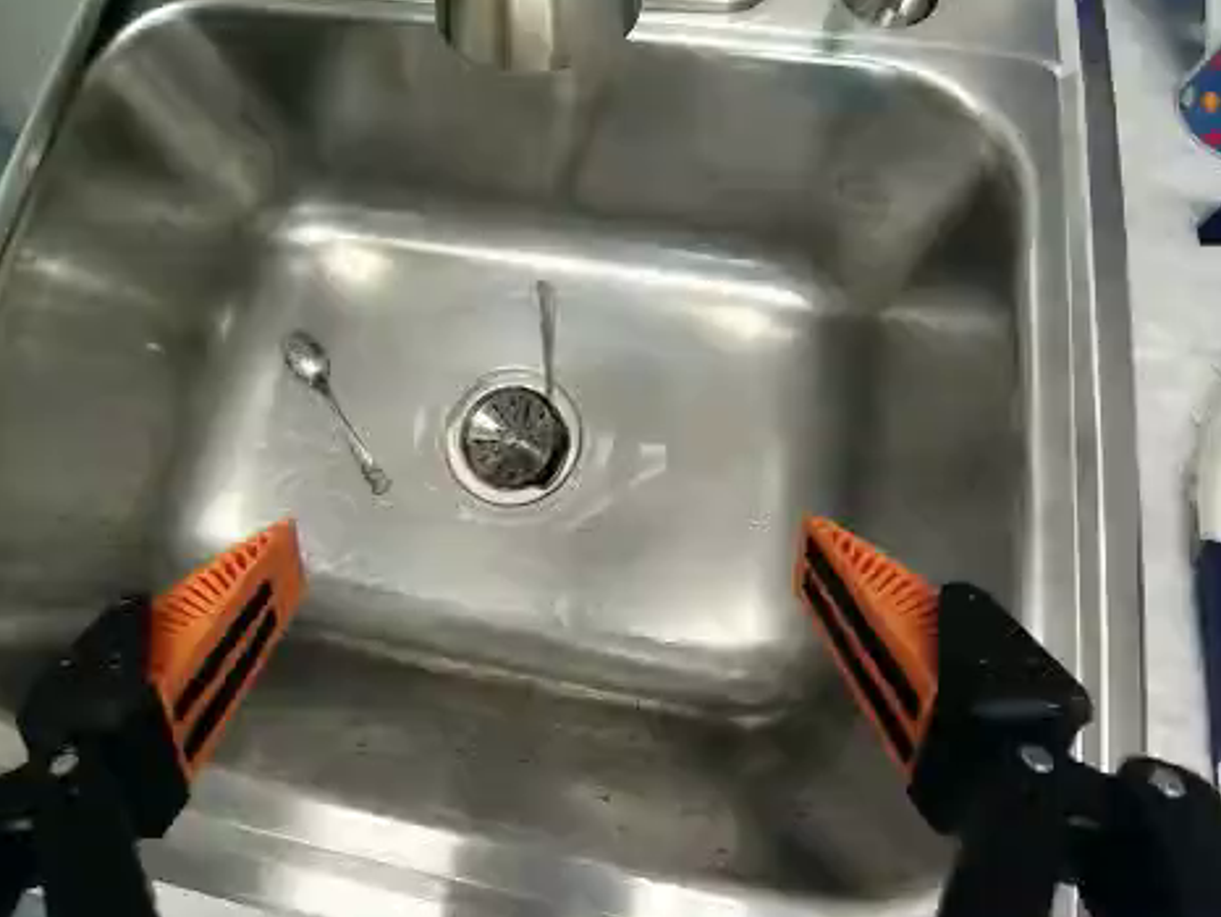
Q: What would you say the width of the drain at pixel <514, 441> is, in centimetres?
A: Something like 10.8 cm.
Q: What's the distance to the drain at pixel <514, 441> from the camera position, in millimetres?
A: Looks like 521 mm.
